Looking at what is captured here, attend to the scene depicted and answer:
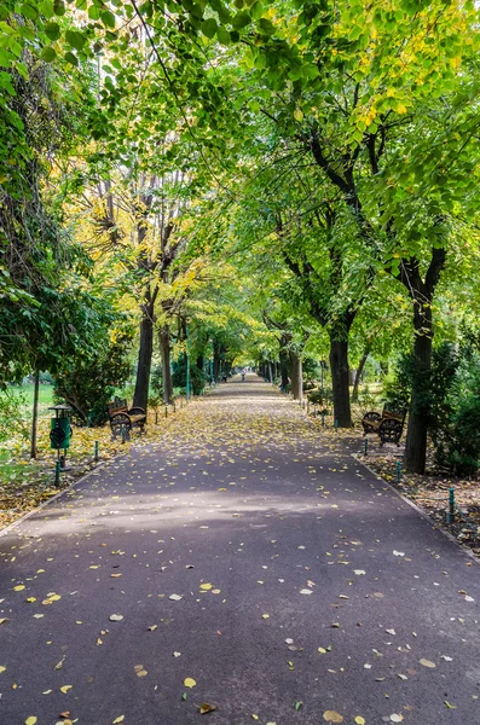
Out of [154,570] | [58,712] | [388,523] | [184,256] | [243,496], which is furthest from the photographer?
[184,256]

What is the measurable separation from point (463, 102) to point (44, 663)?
21.2 feet

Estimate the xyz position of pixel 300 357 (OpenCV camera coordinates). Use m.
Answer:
(3.56, -0.32, 28.78)

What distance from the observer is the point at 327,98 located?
19.6ft

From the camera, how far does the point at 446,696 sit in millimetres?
3447

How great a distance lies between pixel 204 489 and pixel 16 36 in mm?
7462

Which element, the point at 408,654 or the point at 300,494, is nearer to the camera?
the point at 408,654

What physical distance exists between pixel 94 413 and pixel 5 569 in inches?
510

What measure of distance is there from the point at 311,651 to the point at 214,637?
32.4 inches

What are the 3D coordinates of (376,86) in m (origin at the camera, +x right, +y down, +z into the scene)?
(2.06, -4.17, 7.38)

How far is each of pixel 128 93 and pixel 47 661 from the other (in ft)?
21.1

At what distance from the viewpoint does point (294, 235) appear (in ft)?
43.5

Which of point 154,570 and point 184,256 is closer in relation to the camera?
point 154,570

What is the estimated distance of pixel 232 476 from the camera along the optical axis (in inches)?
415

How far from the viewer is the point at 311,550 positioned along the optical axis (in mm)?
6152

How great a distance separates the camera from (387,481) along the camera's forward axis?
10133mm

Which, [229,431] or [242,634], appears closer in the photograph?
[242,634]

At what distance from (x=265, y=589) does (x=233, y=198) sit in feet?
24.7

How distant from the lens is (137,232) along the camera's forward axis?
19.0m

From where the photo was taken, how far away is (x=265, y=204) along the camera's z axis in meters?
11.3

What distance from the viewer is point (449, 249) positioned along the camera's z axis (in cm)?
1132

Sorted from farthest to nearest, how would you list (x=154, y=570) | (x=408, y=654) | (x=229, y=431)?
(x=229, y=431), (x=154, y=570), (x=408, y=654)

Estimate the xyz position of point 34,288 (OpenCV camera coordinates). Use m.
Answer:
(-3.25, -1.18, 7.73)
